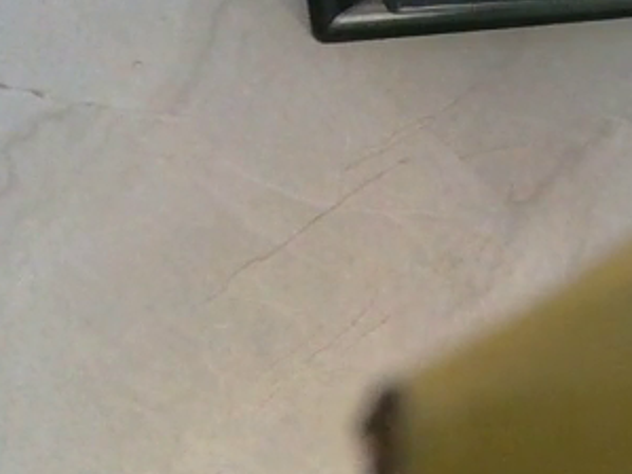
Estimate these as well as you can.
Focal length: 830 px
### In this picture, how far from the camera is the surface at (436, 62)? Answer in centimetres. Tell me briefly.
Depth: 25.1 centimeters.

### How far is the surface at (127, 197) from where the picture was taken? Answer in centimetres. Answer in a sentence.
Its depth is about 21.3 centimeters.

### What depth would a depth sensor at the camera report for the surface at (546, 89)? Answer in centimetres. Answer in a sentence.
The surface at (546, 89) sits about 27.0 centimeters away.

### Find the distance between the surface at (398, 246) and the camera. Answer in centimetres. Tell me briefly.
Roughly 24.6 centimeters.

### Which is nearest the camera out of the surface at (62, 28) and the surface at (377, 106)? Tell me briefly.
Should be the surface at (62, 28).

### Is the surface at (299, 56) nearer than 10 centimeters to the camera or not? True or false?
False.

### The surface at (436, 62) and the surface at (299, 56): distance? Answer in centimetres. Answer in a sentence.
The distance is about 4.5 centimeters.

